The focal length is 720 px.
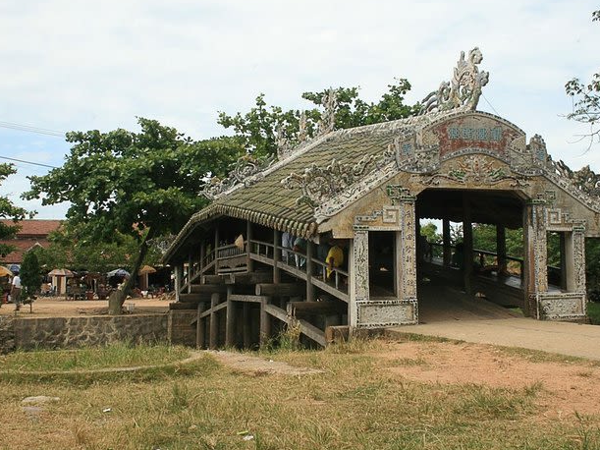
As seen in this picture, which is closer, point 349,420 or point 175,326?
point 349,420

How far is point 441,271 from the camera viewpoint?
18625 mm

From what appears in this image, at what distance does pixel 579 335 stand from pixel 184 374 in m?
6.45

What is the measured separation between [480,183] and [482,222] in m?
5.01

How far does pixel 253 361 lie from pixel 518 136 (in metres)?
7.60

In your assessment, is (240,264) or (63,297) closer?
(240,264)

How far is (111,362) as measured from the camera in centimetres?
950

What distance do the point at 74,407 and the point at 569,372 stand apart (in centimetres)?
550

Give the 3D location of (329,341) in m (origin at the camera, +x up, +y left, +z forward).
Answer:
(-2.07, -0.52, 12.81)

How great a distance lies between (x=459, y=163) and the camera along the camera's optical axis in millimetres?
14078

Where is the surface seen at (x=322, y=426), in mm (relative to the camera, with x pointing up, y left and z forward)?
(-1616, -181, 5779)

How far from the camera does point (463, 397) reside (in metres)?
6.95

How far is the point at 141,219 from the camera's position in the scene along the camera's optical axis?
2412 centimetres

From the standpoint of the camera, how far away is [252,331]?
69.8 ft

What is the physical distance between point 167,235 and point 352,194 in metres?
13.0

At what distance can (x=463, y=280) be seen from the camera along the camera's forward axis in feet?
58.8

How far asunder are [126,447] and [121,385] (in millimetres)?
3125

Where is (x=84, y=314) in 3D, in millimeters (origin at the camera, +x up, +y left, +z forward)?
(-3065, 7336, 24577)

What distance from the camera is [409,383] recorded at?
7907 mm

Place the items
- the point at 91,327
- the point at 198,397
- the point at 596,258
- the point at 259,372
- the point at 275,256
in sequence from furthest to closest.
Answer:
1. the point at 596,258
2. the point at 91,327
3. the point at 275,256
4. the point at 259,372
5. the point at 198,397

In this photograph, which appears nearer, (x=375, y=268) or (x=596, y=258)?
(x=375, y=268)

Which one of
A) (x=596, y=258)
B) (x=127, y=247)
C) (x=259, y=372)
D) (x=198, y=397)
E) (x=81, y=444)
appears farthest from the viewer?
(x=127, y=247)

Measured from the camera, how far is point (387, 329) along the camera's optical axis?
42.5 ft
